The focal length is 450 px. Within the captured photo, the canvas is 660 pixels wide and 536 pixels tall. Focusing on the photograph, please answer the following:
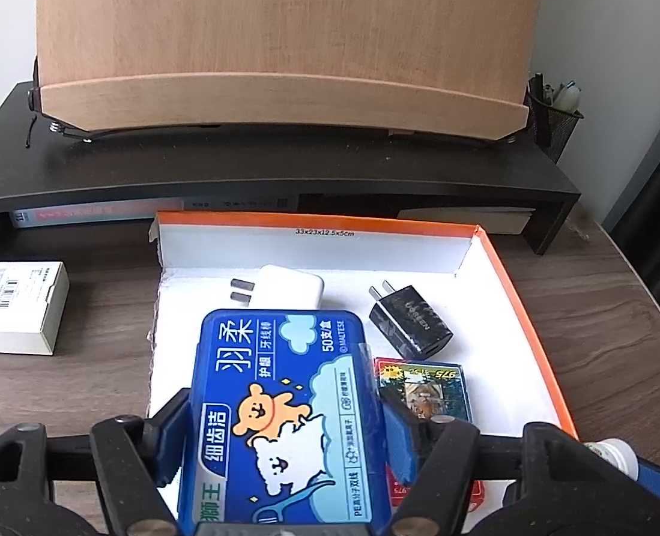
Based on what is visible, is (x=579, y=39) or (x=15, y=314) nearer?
(x=15, y=314)

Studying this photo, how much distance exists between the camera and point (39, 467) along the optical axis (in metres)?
0.066

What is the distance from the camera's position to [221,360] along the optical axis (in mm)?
132

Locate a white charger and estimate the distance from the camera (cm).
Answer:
(287, 286), 26.4 cm

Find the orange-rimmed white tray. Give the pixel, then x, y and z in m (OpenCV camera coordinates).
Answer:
(521, 318), at (0.121, 0.030, 0.263)

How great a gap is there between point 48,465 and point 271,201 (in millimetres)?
234

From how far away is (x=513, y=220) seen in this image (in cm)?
38.7

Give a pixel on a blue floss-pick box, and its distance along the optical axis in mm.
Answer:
(281, 401), 124 mm

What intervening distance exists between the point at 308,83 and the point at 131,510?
281 millimetres

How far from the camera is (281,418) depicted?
11.9 cm

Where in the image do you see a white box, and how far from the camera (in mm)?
(6, 315), 212 mm

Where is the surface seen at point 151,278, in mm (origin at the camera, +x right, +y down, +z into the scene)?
(-120, 6, 286)

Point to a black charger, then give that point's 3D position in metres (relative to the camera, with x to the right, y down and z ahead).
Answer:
[411, 320], at (0.051, 0.032, 0.274)

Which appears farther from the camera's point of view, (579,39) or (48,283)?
(579,39)

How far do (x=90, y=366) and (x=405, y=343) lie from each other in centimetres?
19.0

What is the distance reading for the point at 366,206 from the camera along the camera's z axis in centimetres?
32.2

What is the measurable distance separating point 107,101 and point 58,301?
0.133 m

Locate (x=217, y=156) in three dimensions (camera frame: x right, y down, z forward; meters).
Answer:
(-0.070, -0.071, 0.270)

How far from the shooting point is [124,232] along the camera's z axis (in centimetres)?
31.2

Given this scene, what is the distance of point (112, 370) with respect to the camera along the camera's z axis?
0.234 metres

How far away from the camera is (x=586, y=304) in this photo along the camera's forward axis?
36.2cm

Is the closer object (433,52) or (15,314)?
(15,314)

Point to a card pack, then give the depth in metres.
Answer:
(432,389), 0.244 metres
